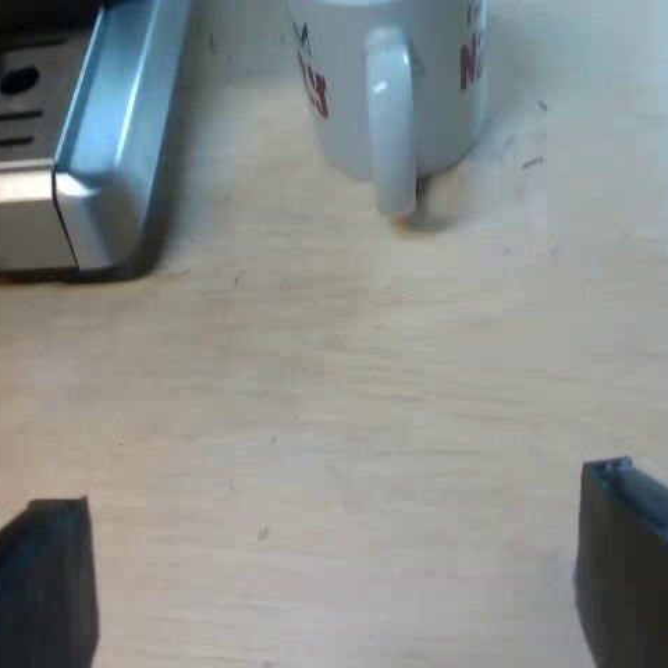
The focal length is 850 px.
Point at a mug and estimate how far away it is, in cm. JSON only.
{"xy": [393, 84], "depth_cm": 31.1}
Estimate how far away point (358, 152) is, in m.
0.374
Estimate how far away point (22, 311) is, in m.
0.380
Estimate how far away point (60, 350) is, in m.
0.365
